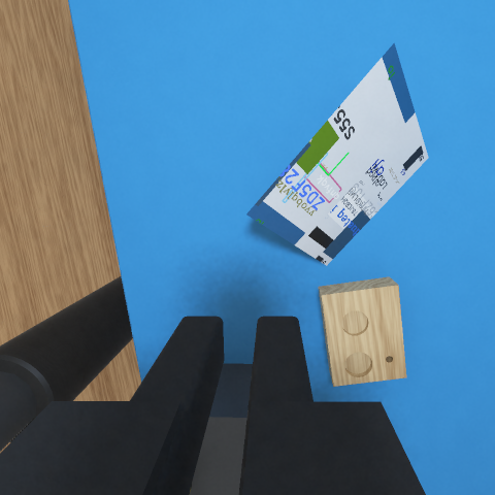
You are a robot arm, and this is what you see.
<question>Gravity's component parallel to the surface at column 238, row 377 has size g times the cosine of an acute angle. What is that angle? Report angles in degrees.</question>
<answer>about 0°</answer>
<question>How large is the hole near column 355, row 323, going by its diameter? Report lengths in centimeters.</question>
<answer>about 2 cm</answer>
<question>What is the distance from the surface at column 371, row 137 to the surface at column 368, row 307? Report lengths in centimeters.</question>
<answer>about 13 cm</answer>
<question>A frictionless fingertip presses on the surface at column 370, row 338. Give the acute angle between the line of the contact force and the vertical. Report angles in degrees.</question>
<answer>about 0°</answer>
